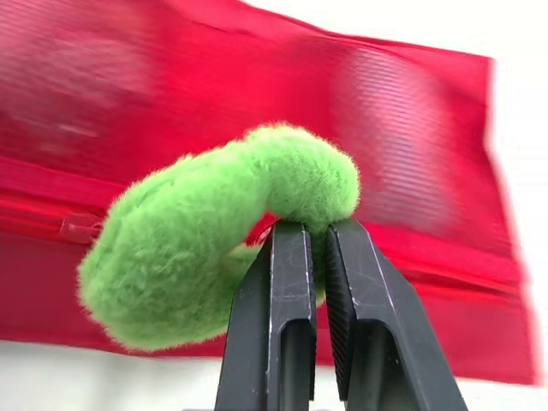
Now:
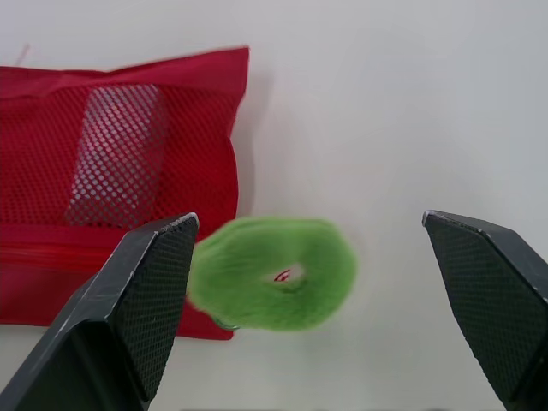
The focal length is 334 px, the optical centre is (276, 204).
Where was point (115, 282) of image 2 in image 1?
on the gripper
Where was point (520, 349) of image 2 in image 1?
on the gripper
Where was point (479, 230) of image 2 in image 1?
on the gripper
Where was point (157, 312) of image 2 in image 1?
on the gripper
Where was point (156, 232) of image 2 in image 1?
on the gripper
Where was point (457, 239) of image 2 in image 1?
on the gripper
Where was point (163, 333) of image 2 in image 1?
on the gripper
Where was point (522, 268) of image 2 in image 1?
on the gripper
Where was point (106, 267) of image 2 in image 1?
on the gripper
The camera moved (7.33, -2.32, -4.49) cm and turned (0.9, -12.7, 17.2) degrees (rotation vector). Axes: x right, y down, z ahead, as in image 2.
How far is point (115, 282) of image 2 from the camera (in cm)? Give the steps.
Match in image 1: it moves with the camera, so can't triangulate
Depth by eye ≈ 6.1 cm
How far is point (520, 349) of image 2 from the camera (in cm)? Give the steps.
Match in image 1: it moves with the camera, so can't triangulate
Depth by eye ≈ 6.2 cm
